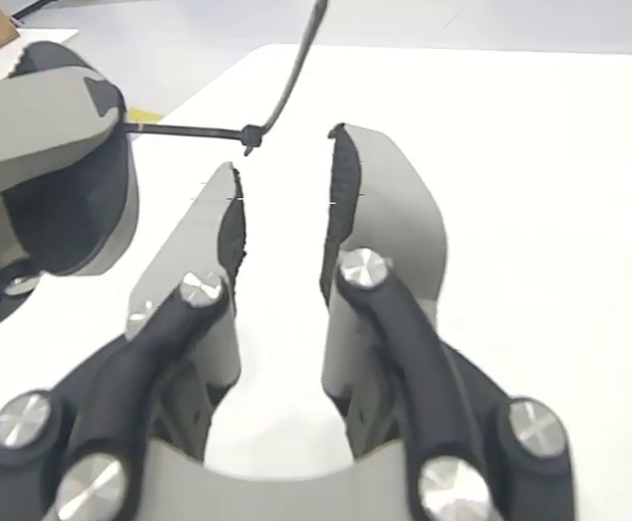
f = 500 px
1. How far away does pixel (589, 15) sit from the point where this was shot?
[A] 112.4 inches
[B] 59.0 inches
[B]
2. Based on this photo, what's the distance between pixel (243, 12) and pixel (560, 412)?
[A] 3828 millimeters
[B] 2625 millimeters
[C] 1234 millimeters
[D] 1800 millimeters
[B]
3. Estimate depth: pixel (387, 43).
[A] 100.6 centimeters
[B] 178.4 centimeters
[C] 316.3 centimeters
[B]
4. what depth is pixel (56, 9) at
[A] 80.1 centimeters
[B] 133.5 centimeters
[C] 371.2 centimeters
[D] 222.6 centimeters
[C]
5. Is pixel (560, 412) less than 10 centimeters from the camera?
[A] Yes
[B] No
[B]
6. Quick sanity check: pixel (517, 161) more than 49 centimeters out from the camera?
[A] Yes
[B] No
[B]
